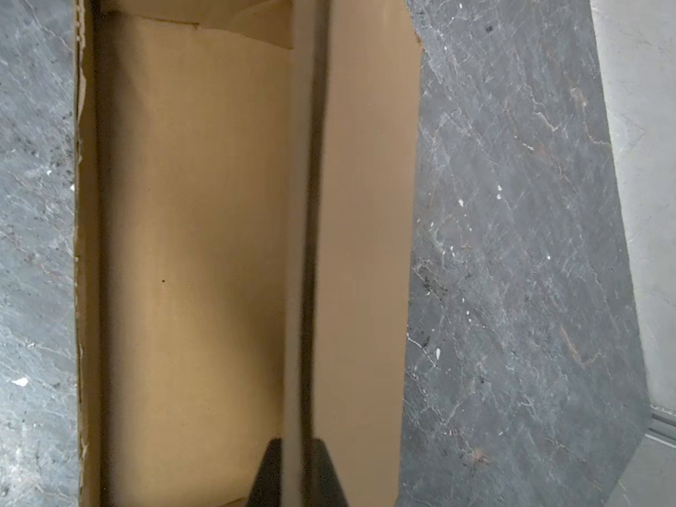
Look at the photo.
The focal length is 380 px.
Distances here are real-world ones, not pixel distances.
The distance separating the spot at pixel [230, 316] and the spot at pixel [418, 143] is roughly 0.190 m.
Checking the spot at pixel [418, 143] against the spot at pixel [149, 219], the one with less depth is the spot at pixel [149, 219].
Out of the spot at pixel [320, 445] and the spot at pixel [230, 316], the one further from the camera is the spot at pixel [230, 316].
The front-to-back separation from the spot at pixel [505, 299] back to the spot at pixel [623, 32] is 0.059 m.
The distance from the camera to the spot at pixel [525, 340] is 0.414 m.
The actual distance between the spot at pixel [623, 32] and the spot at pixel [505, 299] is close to 0.315 m.
